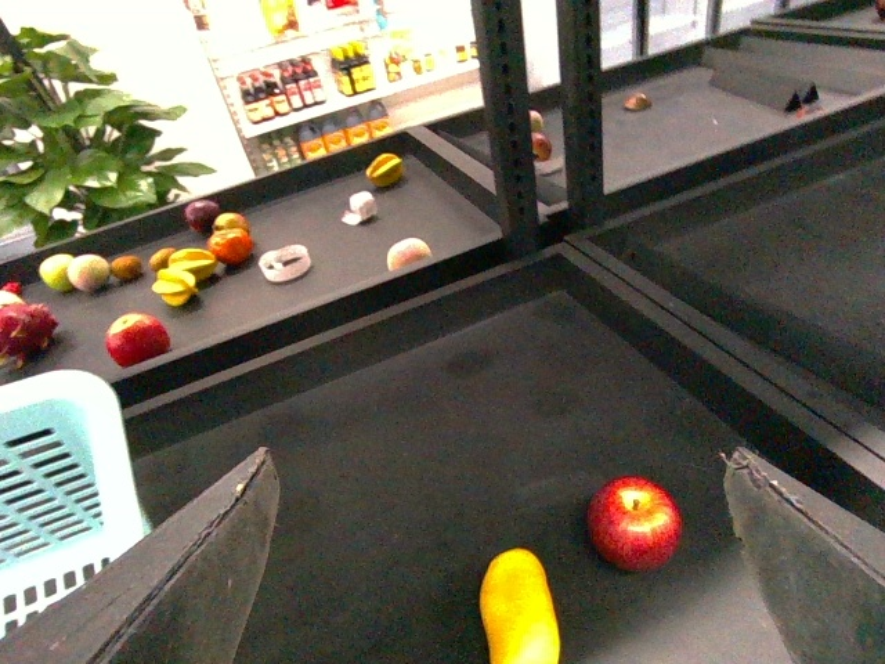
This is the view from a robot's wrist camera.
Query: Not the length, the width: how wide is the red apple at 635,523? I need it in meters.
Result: I'd estimate 0.079 meters.
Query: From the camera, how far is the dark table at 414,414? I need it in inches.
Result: The depth is 28.3 inches.
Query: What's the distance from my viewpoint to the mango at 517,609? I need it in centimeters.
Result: That's 44.7 centimeters.
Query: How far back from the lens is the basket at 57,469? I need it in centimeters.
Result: Somewhere near 39.8 centimeters.
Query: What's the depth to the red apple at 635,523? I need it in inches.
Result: About 18.4 inches.
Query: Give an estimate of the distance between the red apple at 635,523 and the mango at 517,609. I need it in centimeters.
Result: Approximately 12.3 centimeters.
